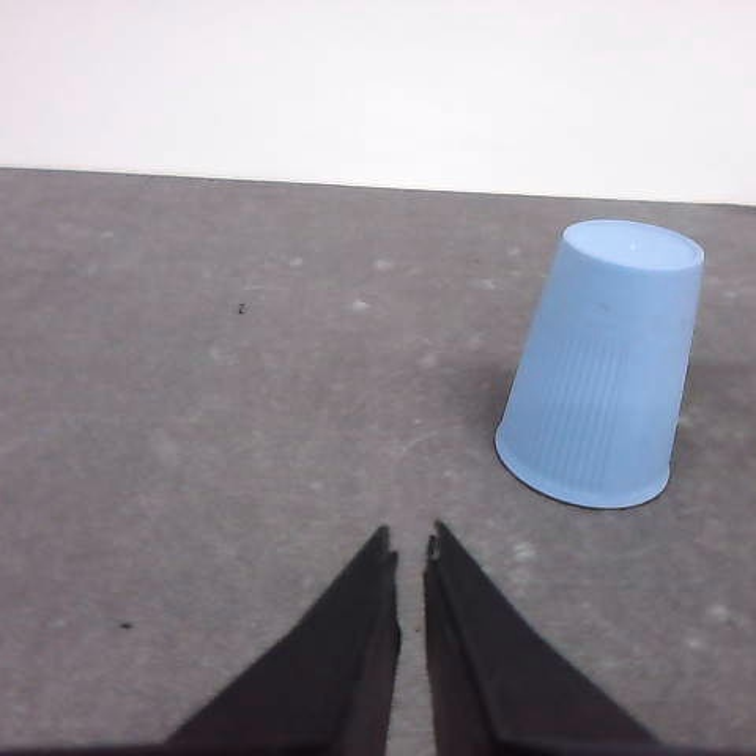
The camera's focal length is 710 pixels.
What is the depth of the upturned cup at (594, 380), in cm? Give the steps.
Actual size: about 12.8 cm
Edges: (573, 504), (623, 221)
Size in the image = sqrt((623 - 573)^2 + (504 - 221)^2) = 287 px
Depth = focal length * actual size / size in the image = 710 * 12.8 / 287 = 31.7 cm
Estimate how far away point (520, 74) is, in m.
0.674
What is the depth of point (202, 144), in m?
0.690
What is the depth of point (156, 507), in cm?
30.3
